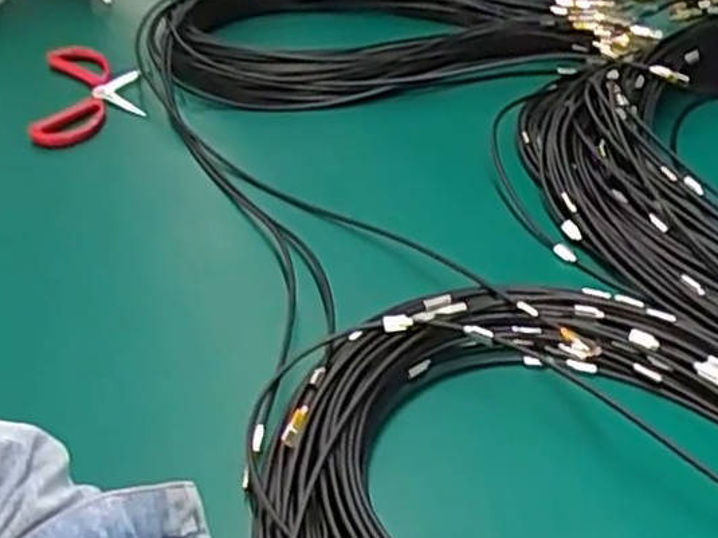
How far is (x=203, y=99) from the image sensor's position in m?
0.81

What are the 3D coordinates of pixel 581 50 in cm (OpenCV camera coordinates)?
(21.0, -20.6, 83.4)

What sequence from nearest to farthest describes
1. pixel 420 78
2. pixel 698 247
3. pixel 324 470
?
pixel 324 470 < pixel 698 247 < pixel 420 78

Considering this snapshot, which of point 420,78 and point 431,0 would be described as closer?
point 420,78

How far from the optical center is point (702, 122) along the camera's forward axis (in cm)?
78.4

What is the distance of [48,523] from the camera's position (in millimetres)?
344

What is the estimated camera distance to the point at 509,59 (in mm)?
813

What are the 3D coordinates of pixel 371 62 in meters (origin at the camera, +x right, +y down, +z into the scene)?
(0.011, -0.191, 0.828)

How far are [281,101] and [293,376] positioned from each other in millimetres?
367

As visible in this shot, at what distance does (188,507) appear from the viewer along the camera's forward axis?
0.39 m

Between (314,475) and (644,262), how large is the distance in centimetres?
27.6

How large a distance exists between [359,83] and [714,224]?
35.0cm

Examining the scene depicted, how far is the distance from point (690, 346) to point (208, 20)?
0.70 m

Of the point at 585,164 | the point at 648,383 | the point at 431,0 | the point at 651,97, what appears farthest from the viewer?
the point at 431,0

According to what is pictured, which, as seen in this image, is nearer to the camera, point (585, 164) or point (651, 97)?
point (585, 164)

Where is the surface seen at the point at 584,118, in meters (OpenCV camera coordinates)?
(0.177, -0.118, 0.697)

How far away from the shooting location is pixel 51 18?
0.96m

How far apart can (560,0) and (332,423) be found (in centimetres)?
62.2

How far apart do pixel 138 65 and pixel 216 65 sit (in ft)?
0.28

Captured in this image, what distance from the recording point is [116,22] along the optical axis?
0.92 meters

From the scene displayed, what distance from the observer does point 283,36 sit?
0.95 m

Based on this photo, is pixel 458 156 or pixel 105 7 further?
pixel 105 7

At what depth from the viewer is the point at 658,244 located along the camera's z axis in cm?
58.8
